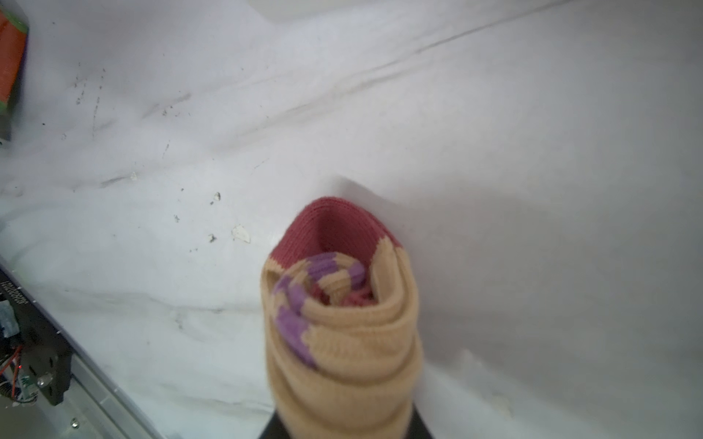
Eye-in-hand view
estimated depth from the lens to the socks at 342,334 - 61mm
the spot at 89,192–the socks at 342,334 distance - 232mm
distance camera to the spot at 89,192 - 186mm
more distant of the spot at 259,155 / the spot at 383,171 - the spot at 259,155
